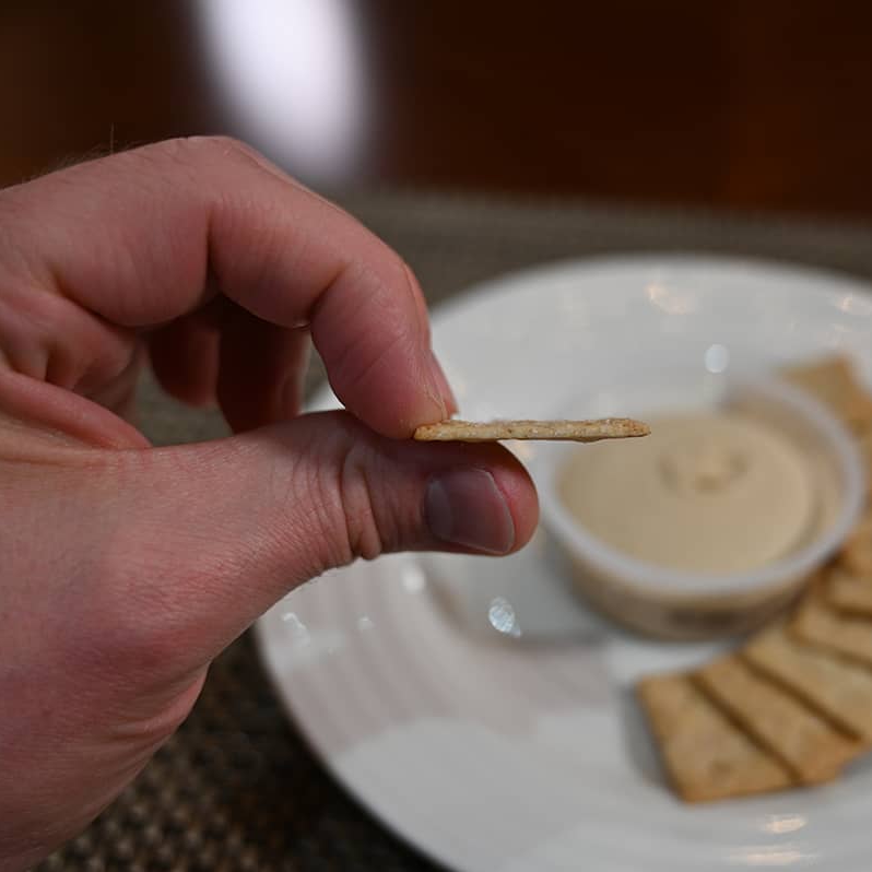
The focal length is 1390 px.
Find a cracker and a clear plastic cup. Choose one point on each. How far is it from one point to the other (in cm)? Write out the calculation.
Cracker: at (532, 428), depth ≈ 24.1 cm
Clear plastic cup: at (706, 590), depth ≈ 35.4 cm
Difference in the image plane ≈ 5.9 cm
Depth difference = 35.4 - 24.1 = 11.3 cm
Straight-line distance = sqrt(difference in the image plane^2 + depth difference^2) = sqrt(5.9^2 + 11.3^2) = 12.7 cm
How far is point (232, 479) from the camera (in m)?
0.25
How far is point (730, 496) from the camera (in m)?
0.38
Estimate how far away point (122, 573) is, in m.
0.23
